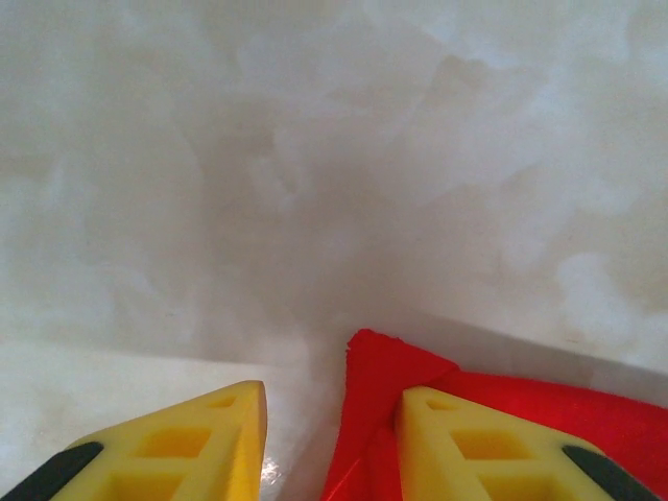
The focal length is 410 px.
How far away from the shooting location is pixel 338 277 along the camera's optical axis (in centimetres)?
10.0

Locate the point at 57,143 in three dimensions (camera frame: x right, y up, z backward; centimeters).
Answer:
(-6.5, 2.7, -9.8)

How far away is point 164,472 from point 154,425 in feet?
0.047

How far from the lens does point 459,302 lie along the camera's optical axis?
0.327 ft

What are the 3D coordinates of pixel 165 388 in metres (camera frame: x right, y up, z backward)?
(-0.042, -0.035, -0.107)

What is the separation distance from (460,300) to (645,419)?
0.052 meters

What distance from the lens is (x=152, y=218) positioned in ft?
0.327

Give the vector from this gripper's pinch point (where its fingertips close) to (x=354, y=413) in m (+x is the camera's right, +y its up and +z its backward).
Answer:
(0.005, -0.002, 0.001)

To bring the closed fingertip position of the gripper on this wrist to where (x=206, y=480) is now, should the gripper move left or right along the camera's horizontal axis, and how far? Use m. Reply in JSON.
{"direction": "left", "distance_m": 0.018}

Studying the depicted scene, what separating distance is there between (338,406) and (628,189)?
0.086m

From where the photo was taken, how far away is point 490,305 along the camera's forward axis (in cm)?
9.9

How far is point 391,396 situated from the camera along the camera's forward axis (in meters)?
0.091

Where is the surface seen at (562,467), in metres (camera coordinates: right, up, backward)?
(0.034, -0.031, -0.059)

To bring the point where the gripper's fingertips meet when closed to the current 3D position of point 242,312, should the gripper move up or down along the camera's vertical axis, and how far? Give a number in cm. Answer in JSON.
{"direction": "up", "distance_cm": 2.0}

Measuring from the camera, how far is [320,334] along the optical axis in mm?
103

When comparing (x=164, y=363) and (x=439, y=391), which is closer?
(x=439, y=391)

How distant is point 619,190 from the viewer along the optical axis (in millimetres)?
93

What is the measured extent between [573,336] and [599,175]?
39 millimetres

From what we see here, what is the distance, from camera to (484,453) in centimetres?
7.3

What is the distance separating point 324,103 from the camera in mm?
93

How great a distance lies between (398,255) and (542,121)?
44mm

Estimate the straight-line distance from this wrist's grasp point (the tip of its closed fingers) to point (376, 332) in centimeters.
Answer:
2.0

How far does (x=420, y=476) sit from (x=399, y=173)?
6.3 centimetres
